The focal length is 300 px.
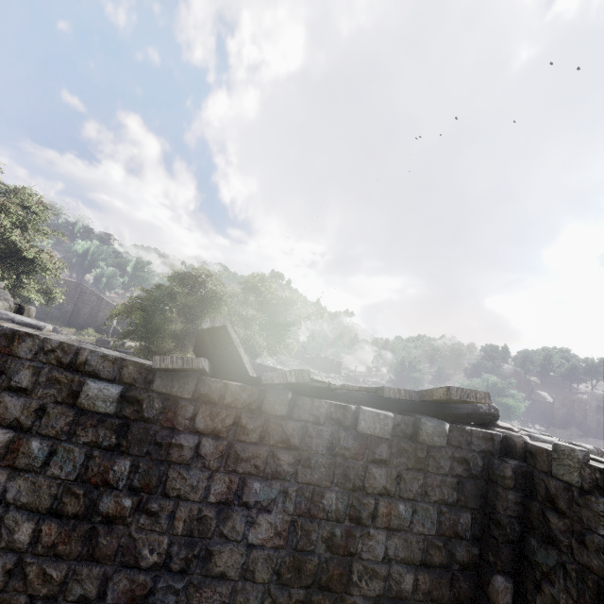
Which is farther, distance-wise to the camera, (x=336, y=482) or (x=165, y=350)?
(x=165, y=350)

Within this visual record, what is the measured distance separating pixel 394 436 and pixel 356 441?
632 mm

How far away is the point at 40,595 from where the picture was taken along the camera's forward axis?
3547mm

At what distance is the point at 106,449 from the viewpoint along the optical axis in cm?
393

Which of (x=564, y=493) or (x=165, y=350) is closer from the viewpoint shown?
(x=564, y=493)

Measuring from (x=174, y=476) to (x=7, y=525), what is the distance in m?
1.88

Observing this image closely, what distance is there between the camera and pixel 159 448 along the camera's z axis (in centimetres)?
405

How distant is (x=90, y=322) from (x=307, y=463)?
1842 inches

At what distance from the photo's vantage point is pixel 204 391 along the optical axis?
14.1 feet

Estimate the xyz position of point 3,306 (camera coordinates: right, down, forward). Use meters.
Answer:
(-5.94, 0.08, 6.00)

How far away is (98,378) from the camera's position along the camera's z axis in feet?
13.3

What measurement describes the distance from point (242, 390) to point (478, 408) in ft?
14.1

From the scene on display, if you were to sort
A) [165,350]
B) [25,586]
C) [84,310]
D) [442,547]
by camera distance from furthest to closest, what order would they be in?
1. [84,310]
2. [165,350]
3. [442,547]
4. [25,586]

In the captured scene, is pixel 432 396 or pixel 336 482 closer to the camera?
pixel 336 482

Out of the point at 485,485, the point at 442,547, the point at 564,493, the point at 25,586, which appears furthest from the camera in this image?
the point at 485,485

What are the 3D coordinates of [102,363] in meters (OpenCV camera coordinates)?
(-2.70, 0.84, 4.08)

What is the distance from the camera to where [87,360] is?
4047 mm

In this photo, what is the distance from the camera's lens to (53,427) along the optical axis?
385 cm

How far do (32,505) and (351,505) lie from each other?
4.07 meters

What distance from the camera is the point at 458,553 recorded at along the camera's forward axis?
446 cm

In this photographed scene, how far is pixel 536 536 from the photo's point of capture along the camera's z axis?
4.18 metres

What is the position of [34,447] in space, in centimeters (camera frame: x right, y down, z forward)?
(-334, 182, 377)

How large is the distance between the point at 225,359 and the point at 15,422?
8.65 ft
